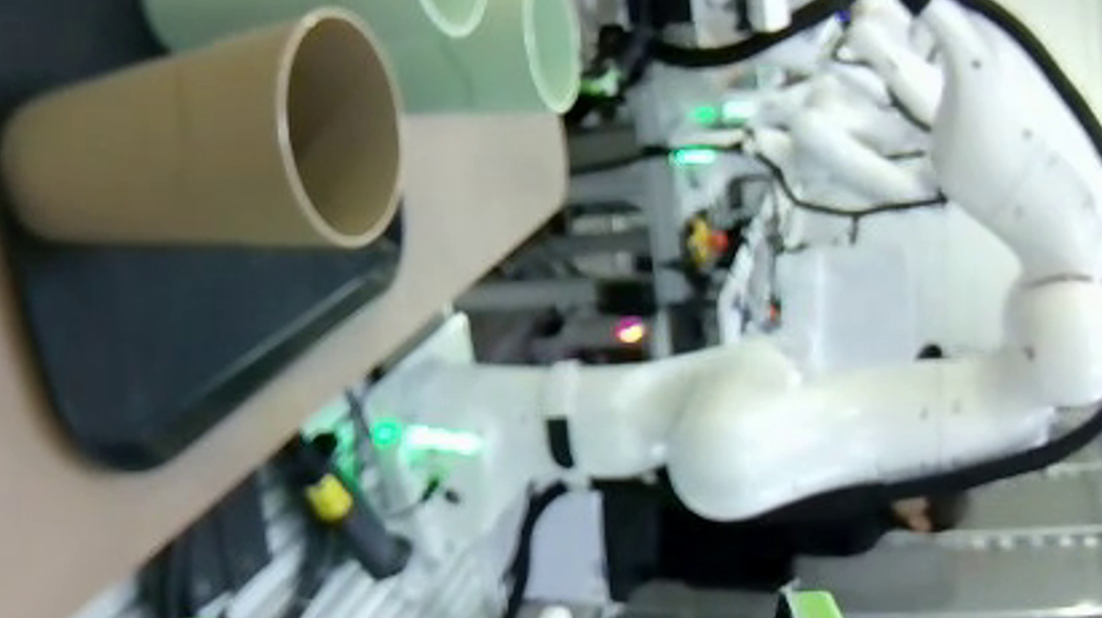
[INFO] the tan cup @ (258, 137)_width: 7 cm.
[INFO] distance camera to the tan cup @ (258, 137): 31 cm.
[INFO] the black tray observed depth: 48 cm.
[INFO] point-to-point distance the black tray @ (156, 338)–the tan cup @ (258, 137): 20 cm.
